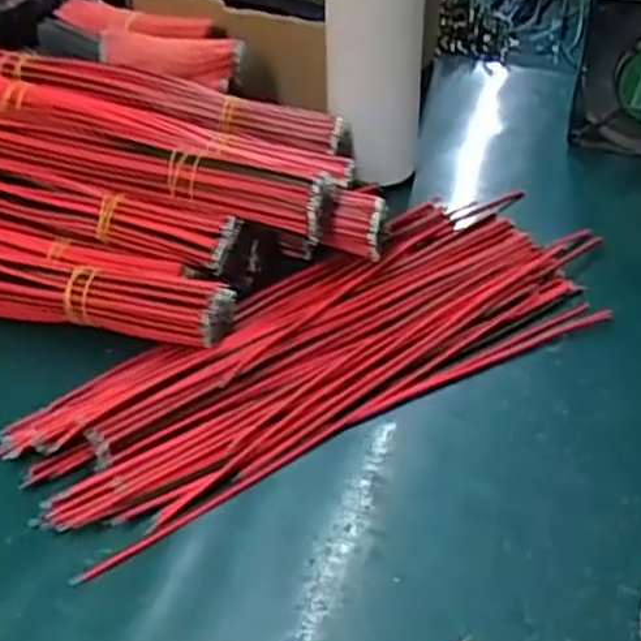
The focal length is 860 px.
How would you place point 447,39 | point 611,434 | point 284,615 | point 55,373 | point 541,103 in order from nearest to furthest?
point 284,615 → point 611,434 → point 55,373 → point 541,103 → point 447,39

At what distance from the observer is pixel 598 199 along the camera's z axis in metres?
0.644

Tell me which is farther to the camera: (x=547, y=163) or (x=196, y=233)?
(x=547, y=163)

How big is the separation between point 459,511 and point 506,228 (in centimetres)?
21.6

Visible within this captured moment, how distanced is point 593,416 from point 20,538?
278mm

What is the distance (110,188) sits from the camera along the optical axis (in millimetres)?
514

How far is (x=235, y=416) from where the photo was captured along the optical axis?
1.410 ft

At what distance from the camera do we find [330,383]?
45.3 cm

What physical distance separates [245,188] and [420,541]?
0.222m

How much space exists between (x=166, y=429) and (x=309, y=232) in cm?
14.0

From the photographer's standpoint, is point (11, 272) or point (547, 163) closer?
point (11, 272)

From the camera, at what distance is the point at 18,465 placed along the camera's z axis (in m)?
0.415

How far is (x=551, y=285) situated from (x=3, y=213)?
13.05 inches

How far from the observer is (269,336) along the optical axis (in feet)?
1.530

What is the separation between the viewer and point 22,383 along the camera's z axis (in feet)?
1.535

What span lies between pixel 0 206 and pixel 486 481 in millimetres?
328

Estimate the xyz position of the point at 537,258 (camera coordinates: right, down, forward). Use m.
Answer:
(0.136, -0.039, 0.527)

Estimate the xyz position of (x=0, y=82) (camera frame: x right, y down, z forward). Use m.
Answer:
(-0.215, -0.161, 0.598)

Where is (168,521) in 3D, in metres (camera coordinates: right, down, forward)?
(-0.067, 0.089, 0.394)

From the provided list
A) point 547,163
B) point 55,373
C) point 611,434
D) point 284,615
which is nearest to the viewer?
point 284,615

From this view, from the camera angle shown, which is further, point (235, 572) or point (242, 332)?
point (242, 332)

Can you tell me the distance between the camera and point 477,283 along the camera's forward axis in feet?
1.659

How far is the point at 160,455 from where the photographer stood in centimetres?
41.2
